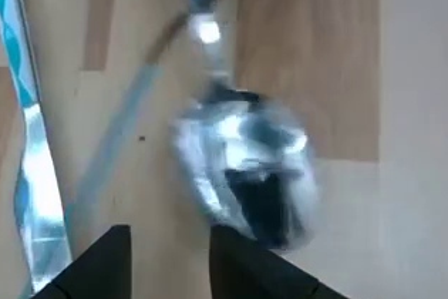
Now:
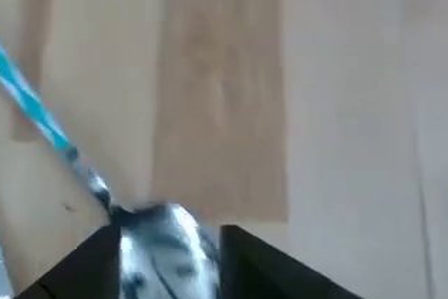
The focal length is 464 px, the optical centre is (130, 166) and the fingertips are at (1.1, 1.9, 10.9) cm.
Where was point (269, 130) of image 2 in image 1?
[361, 59]
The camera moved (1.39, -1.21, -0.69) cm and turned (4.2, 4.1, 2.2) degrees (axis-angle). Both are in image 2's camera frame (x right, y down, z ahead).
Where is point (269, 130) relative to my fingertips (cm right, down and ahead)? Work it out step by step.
Same point in image 1: (361, 59)
Lens distortion: small
Without the rotation = (361, 59) rotated by (-4.2, -4.1, -2.2) degrees = (315, 89)
Shift in x = 315 - 269 = 46 px
Pixels from centre = 315 - 130 = 185 px
Depth = (focal length * move right - pixels from centre * move ahead) / shift = (464 * 1.39 - 185 * (-0.69)) / 46 = (644.96 - (-127.65)) / 46 = 772.61 / 46 = 16.8 cm
Right of the camera = (x - centre x) * depth / focal length = (269 - 130) * 16.8 / 464 = 5.0 cm
Down from the camera = (y - centre y) * depth / focal length = (130 - 166) * 16.8 / 464 = -1.3 cm
From the fingertips = (right, down, depth) - fingertips = (5.0, -1.3, 16.8) - (1.1, 1.9, 10.9) = (3.9, -3.2, 5.9) cm
Between the fingers? no
